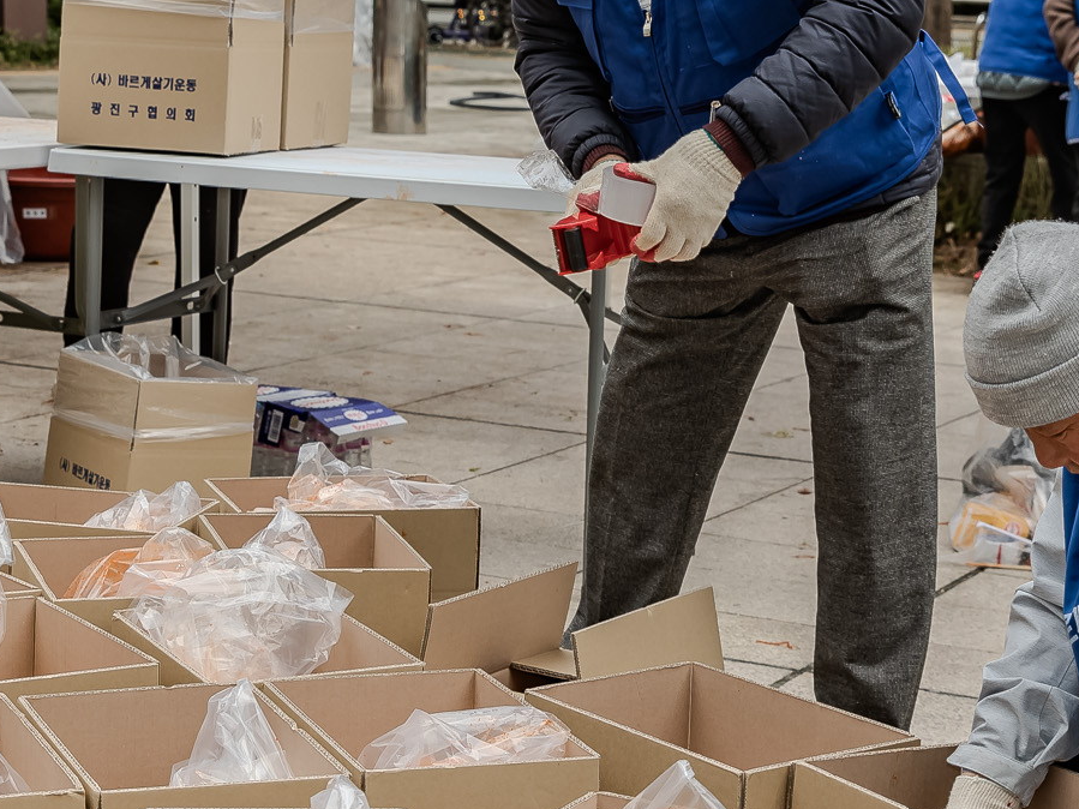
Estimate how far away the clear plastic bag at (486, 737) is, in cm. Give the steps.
Endpoints: (360, 755), (581, 744)
Real size ≈ 25.9 cm
Size in the image = √((581 − 360)² + (755 − 744)²) = 221 px
Focal length ≈ 2290 px
Depth = focal length × real size ÷ size in the image = 2290 × 25.9 ÷ 221 = 268.4 cm
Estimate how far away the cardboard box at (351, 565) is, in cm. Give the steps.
Endpoints: (204, 516), (423, 643)
Real size ≈ 38.1 cm
Size in the image = √((423 − 204)² + (643 − 516)²) = 253 px
Depth = focal length × real size ÷ size in the image = 2290 × 38.1 ÷ 253 = 344.9 cm
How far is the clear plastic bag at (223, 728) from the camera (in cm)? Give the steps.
Endpoints: (171, 774), (293, 774)
Real size ≈ 13.6 cm
Size in the image = 293 − 171 = 122 px
Depth = focal length × real size ÷ size in the image = 2290 × 13.6 ÷ 122 = 255.3 cm
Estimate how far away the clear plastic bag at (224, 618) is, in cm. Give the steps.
Endpoints: (128, 618), (342, 617)
Real size ≈ 28.7 cm
Size in the image = √((342 − 128)² + (618 − 617)²) = 214 px
Depth = focal length × real size ÷ size in the image = 2290 × 28.7 ÷ 214 = 307.1 cm
